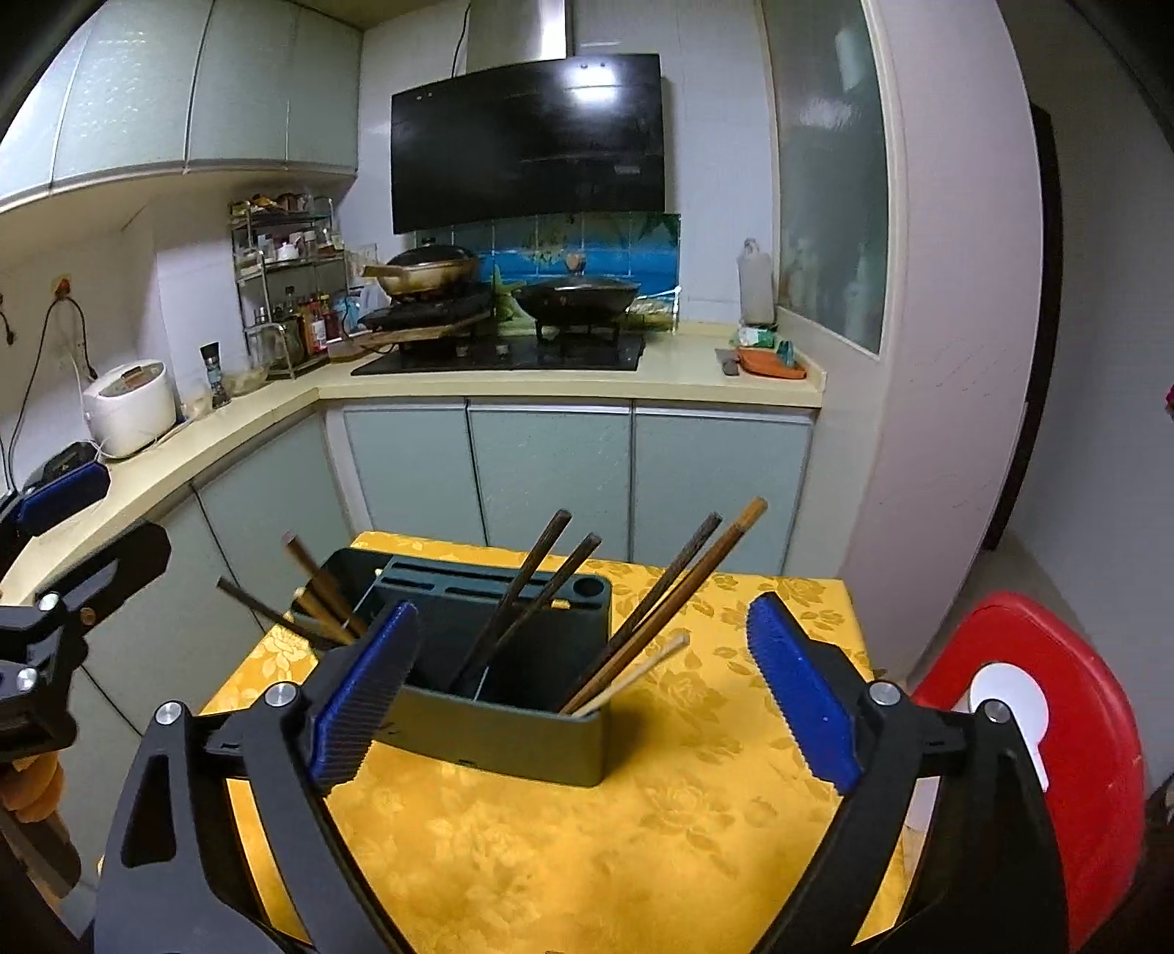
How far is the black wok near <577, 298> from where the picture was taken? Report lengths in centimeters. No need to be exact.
approximately 96 centimeters
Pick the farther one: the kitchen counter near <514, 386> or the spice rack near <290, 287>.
the spice rack
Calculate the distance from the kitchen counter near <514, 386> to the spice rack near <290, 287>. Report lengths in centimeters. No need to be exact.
approximately 91 centimeters
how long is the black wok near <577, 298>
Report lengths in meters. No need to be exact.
approximately 0.28 meters
